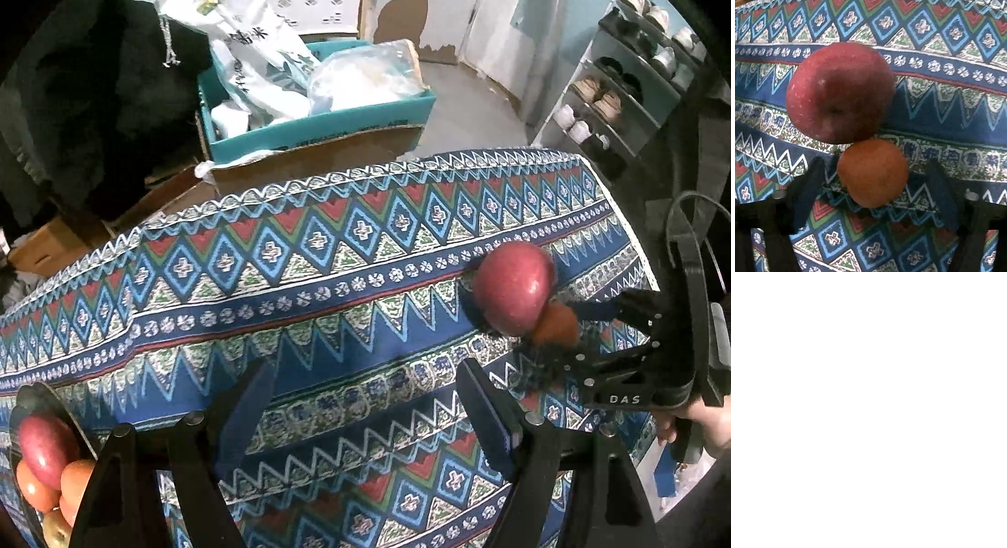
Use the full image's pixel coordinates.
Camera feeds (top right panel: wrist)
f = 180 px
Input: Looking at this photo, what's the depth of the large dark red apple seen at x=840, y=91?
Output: 0.090 metres
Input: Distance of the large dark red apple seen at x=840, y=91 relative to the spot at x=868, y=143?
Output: 0.039 metres
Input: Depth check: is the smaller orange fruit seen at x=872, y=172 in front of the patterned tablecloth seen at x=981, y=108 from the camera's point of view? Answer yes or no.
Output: yes
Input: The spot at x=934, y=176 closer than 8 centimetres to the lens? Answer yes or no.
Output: no
